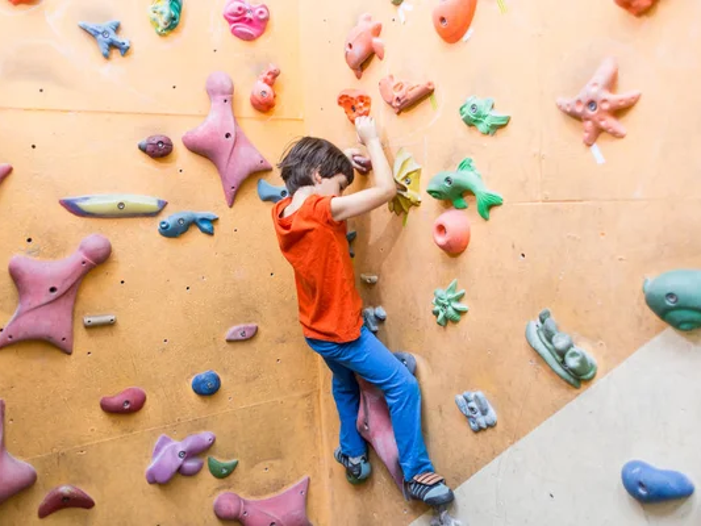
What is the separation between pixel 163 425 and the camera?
2048 mm

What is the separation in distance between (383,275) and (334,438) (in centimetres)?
75

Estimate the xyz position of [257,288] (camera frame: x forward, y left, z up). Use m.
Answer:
(2.17, 0.36, -0.10)

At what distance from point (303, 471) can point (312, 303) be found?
880 millimetres

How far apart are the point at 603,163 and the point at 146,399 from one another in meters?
1.67

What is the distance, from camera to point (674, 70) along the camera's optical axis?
106cm

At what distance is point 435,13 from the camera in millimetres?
1518

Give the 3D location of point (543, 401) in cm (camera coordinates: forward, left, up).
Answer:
(139, -48, -34)

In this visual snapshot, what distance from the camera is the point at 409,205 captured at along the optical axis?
1.75 metres

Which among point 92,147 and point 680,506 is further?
point 92,147

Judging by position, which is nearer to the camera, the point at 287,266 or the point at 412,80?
the point at 412,80

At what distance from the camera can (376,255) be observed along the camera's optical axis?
6.41 feet

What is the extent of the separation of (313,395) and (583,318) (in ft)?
4.28

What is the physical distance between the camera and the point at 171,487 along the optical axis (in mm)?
2064

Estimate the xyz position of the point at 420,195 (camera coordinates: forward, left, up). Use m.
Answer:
(1.69, -0.21, 0.20)

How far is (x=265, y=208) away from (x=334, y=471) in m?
1.09

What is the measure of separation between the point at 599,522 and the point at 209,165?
1625 mm

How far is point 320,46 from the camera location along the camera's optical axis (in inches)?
81.2

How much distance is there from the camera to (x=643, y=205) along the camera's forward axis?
114 cm

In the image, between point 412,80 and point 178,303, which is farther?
point 178,303

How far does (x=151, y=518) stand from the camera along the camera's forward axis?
204 centimetres

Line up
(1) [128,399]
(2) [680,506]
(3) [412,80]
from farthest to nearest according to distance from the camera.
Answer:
1. (1) [128,399]
2. (3) [412,80]
3. (2) [680,506]

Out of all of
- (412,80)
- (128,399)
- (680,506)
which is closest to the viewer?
(680,506)
